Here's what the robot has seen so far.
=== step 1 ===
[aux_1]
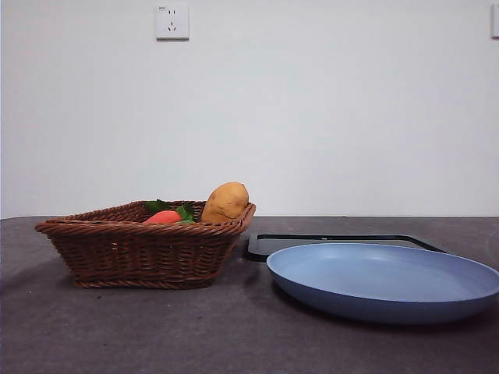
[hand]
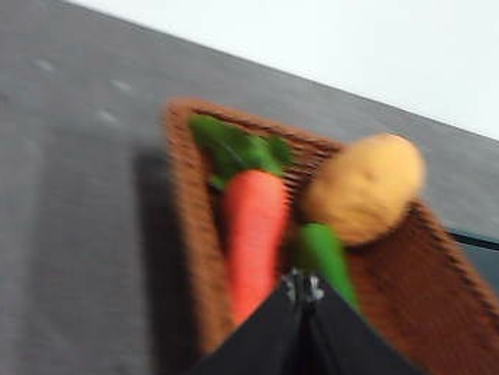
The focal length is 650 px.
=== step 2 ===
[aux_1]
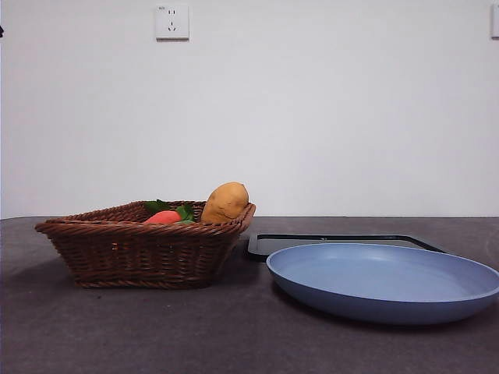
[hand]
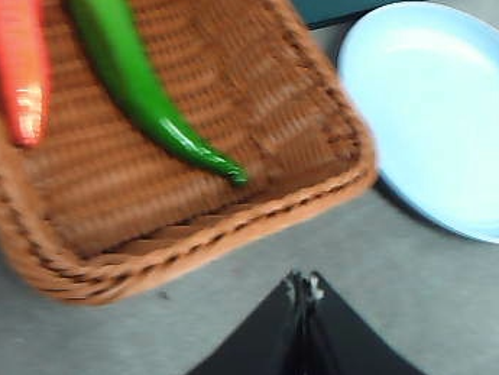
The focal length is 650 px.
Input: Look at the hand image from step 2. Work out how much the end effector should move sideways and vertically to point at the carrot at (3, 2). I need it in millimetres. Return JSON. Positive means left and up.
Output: {"left_mm": 151, "up_mm": 31}
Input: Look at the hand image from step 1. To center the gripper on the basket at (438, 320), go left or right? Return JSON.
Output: {"estimate": "right"}
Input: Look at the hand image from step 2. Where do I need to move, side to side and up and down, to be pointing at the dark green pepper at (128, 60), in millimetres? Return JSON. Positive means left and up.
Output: {"left_mm": 93, "up_mm": 0}
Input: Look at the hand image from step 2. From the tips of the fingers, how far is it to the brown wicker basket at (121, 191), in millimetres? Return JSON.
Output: {"estimate_mm": 229}
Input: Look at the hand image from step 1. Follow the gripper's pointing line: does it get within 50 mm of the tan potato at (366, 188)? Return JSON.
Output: {"estimate": false}
